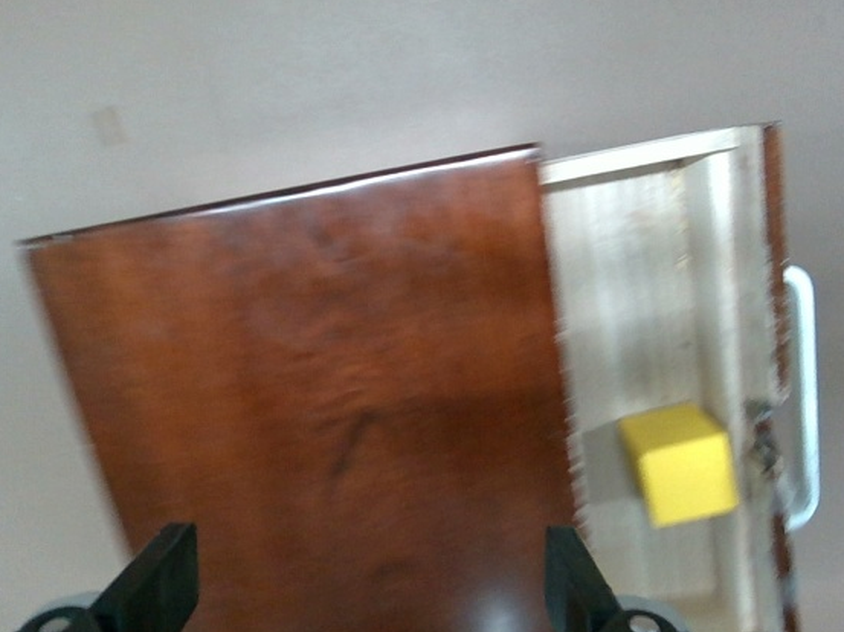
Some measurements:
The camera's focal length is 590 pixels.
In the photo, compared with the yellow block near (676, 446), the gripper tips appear lower.
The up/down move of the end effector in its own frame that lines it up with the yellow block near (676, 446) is 29 mm down.
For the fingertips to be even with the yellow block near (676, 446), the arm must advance 174 mm.
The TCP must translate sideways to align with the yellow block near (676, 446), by 165 mm to the right.
